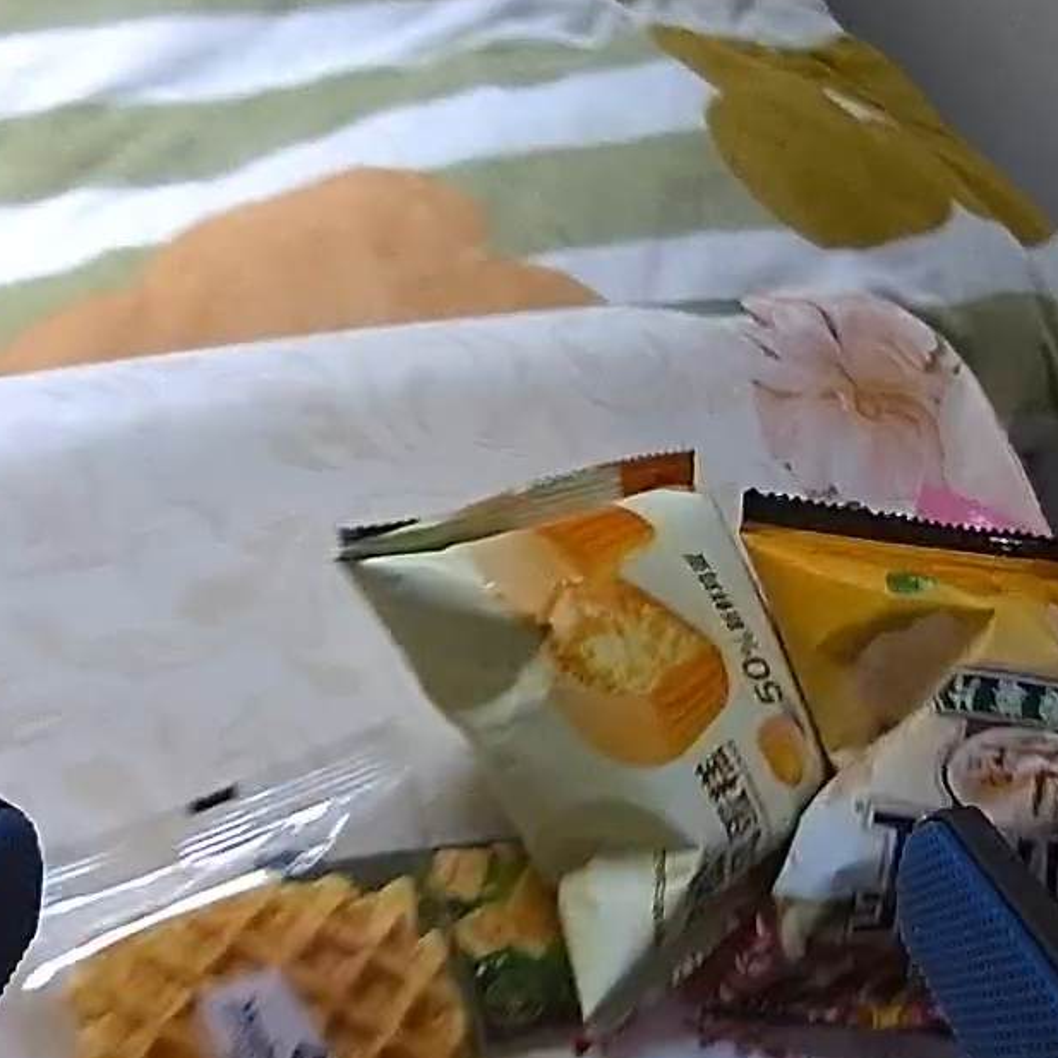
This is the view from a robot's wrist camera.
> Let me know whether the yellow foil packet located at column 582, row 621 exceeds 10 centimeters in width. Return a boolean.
False
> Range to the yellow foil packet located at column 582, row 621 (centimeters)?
Approximately 20.1 centimeters
